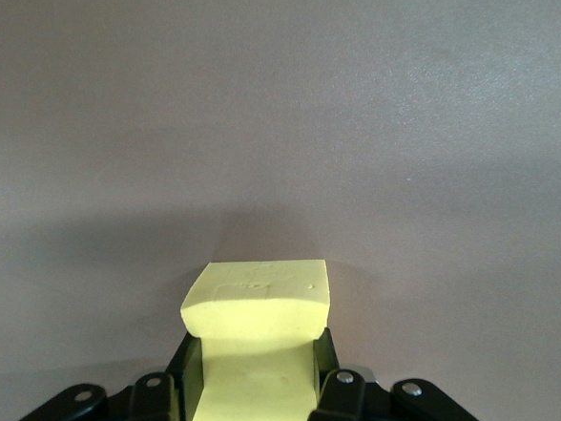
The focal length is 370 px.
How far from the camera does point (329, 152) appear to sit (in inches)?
7.43

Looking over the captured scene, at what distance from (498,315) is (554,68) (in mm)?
127

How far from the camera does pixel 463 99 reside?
0.181 metres

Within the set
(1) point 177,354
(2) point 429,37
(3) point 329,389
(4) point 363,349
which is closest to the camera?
(3) point 329,389

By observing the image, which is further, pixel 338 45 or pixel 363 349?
pixel 363 349

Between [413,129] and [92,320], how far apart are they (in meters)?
0.204

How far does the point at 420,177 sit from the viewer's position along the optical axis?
18.8cm

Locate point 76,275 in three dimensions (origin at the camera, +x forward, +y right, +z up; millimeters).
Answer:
(206, -114, -36)

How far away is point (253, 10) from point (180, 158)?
82 millimetres

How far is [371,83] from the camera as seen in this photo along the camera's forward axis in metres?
0.183

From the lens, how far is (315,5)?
0.590ft

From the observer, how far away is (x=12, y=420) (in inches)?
8.72

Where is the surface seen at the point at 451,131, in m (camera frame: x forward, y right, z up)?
(0.183, 0.086, 0.040)

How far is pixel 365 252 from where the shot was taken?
0.638ft

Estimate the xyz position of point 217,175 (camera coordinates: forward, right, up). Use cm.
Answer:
(19.4, -3.3, 1.8)

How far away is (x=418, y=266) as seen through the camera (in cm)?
19.4

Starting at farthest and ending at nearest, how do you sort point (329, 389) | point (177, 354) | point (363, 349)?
point (363, 349) > point (177, 354) > point (329, 389)

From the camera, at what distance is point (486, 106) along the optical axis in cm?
18.1

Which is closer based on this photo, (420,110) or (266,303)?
(266,303)

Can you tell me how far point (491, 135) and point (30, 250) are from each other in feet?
0.835

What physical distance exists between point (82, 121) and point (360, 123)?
0.145 m

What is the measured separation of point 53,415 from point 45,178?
142 mm

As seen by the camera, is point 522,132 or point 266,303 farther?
point 522,132
